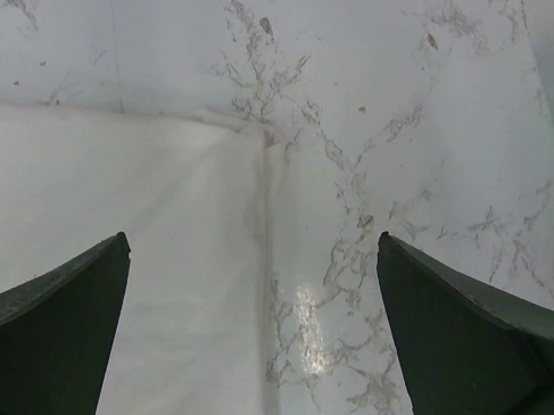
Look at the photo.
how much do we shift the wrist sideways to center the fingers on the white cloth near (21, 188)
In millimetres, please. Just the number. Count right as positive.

-141

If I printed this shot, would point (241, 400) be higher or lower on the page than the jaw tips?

lower

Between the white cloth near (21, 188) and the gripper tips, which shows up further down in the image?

the gripper tips

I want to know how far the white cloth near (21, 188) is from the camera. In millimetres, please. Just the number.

268

